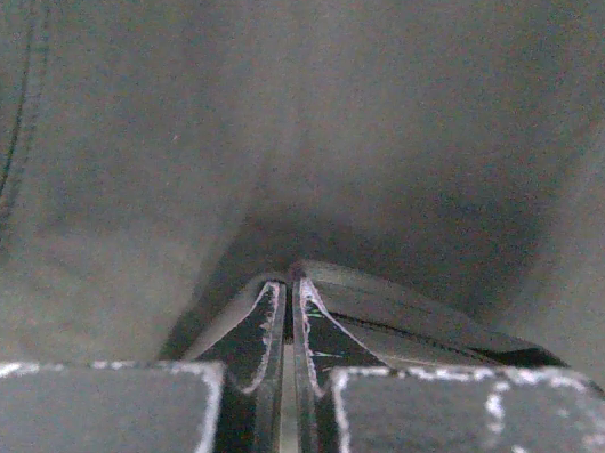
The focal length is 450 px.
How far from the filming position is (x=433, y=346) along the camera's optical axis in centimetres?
18.7

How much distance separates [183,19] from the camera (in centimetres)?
13.5

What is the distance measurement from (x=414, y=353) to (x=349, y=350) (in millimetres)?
108

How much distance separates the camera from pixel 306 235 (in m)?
0.168

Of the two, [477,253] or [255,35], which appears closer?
[255,35]

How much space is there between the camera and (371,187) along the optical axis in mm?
167

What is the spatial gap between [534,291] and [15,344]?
216mm

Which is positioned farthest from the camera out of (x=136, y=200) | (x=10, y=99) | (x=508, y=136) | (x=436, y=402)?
(x=508, y=136)

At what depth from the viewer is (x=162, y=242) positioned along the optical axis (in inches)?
6.21

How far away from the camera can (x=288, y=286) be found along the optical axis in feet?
0.515

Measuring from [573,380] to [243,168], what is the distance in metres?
0.133

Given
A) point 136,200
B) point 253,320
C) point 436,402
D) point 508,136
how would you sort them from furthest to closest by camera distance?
point 508,136 → point 136,200 → point 253,320 → point 436,402

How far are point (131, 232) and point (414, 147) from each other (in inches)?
4.23

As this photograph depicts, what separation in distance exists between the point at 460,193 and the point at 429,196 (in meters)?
0.013

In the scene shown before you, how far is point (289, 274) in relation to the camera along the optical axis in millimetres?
164

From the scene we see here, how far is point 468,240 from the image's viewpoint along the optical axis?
7.24 inches

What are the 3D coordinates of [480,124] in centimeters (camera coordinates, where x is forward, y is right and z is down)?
(16.8, 6.7, -3.9)

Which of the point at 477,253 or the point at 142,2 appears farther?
the point at 477,253

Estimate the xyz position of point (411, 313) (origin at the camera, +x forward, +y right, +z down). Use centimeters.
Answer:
(18.1, 4.5, 3.5)

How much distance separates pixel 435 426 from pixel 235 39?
136mm

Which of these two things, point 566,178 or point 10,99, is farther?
point 566,178

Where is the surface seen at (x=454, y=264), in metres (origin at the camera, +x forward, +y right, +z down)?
(0.187, 0.065, 0.016)

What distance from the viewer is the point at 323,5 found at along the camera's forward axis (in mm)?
142
